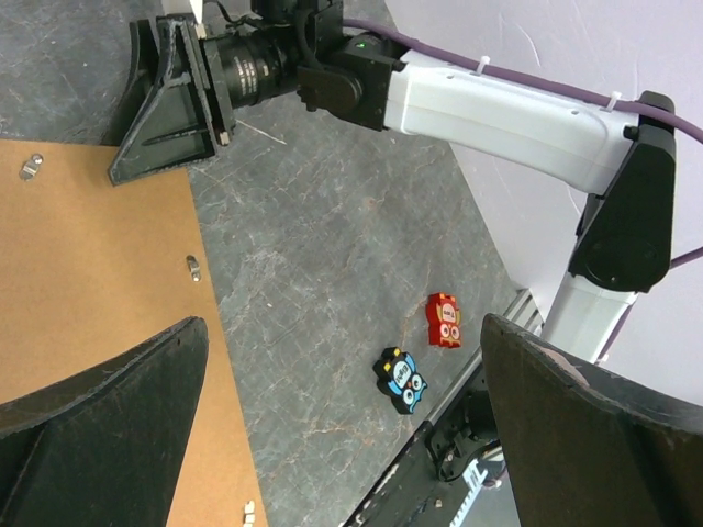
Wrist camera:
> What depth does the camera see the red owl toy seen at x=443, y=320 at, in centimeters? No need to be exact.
About 63 centimeters from the camera.
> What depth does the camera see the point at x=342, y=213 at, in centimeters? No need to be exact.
About 57 centimeters from the camera.
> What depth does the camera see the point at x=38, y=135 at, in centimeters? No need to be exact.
About 36 centimeters from the camera.
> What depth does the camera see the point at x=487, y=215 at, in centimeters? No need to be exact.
About 84 centimeters from the camera.
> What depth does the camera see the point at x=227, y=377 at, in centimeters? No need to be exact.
About 42 centimeters from the camera.
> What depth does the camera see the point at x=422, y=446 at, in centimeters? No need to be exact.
About 57 centimeters from the camera.
